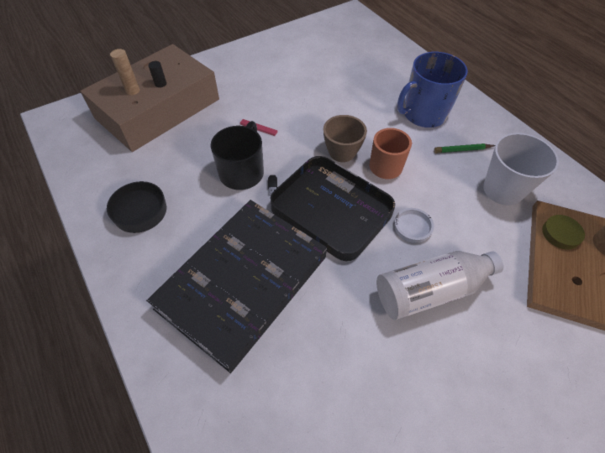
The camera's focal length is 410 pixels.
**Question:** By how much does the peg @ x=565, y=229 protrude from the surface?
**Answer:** 12 millimeters.

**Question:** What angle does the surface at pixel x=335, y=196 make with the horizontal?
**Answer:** 0 degrees.

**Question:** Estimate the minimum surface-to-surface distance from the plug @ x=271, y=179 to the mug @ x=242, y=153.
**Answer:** 10 millimeters.

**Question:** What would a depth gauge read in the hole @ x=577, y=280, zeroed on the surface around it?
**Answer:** 12 millimeters.

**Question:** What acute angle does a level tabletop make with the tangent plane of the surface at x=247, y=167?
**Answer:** 88 degrees.

